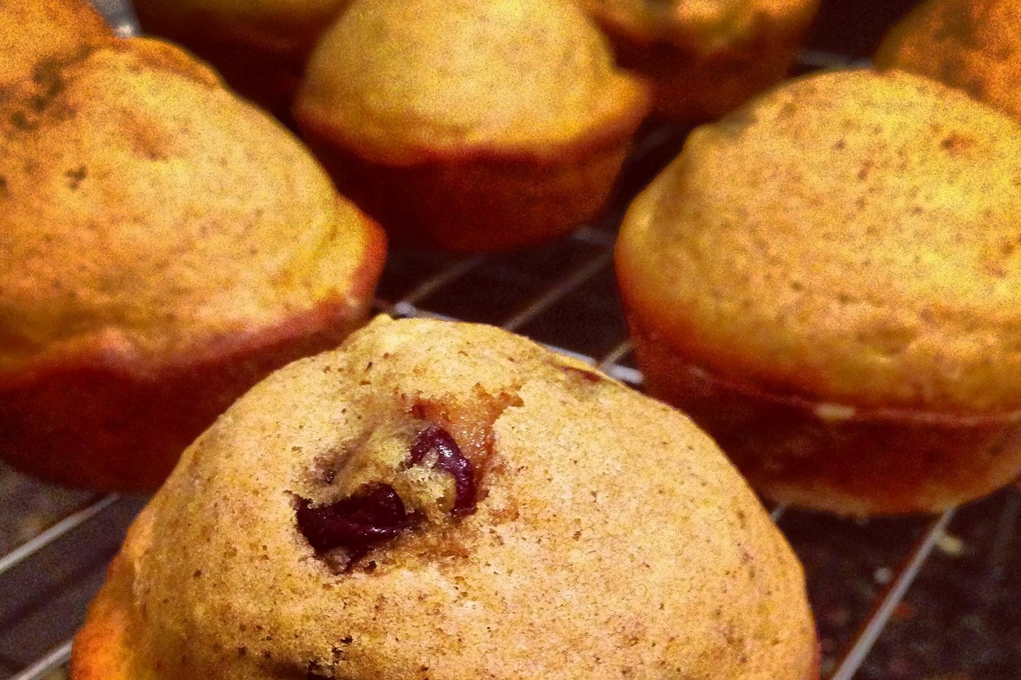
**Determine whether pixel (344,446) is located at a distance greater than 10 centimeters from the camera. Reply YES or NO.**
YES

**Determine whether the muffin at (448,670) is located at a distance greater than 30 centimeters from the camera. Reply YES or NO.**
NO

**Determine whether pixel (754,652) is located at a distance greater than 12 centimeters from the camera. Reply YES or NO.**
YES

